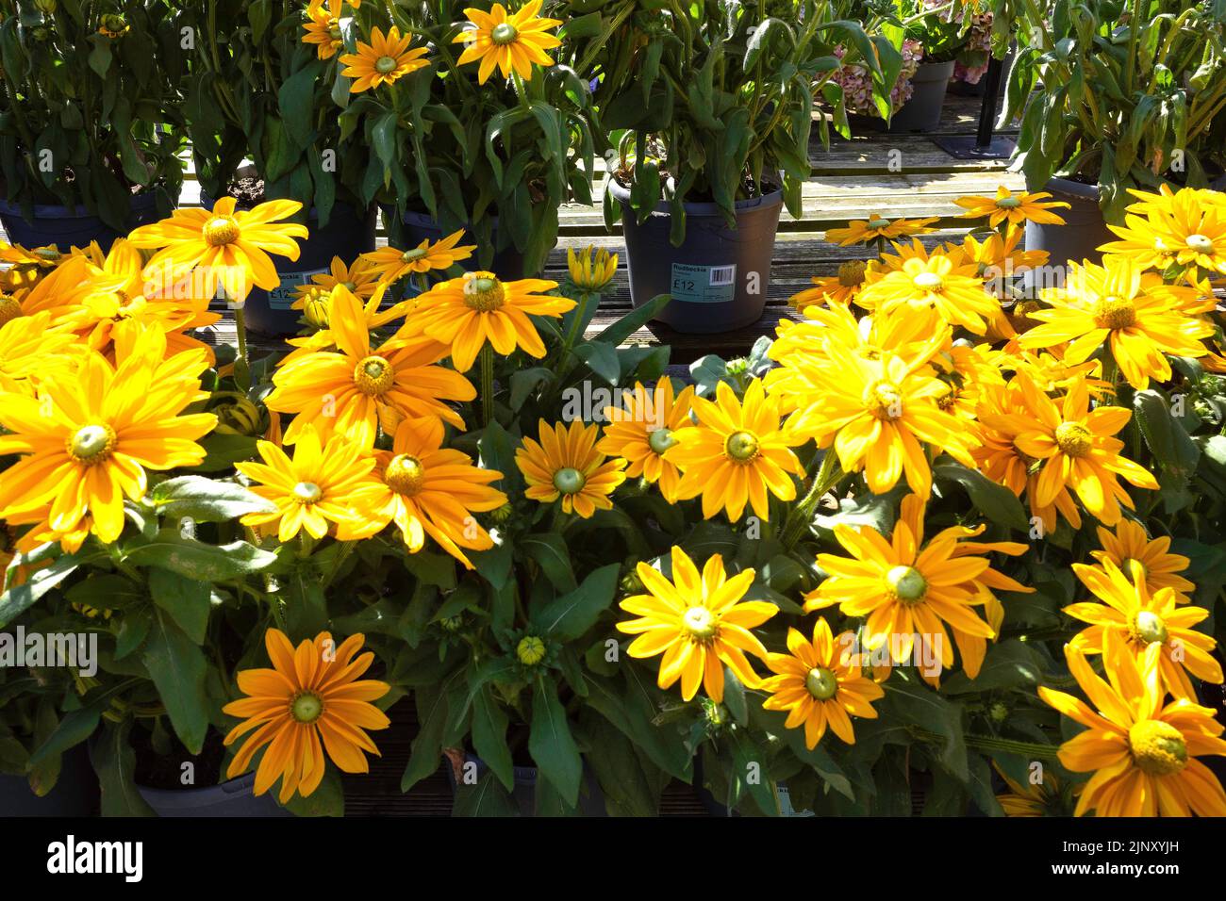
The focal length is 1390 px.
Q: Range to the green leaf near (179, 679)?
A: about 0.805 metres
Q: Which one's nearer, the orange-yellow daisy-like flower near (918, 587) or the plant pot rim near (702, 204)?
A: the orange-yellow daisy-like flower
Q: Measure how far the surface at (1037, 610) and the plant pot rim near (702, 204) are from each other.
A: about 0.668 metres
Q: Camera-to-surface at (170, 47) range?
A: about 1.397 metres
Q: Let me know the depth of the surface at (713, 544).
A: about 0.880 metres
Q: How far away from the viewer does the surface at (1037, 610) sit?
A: about 0.846 metres
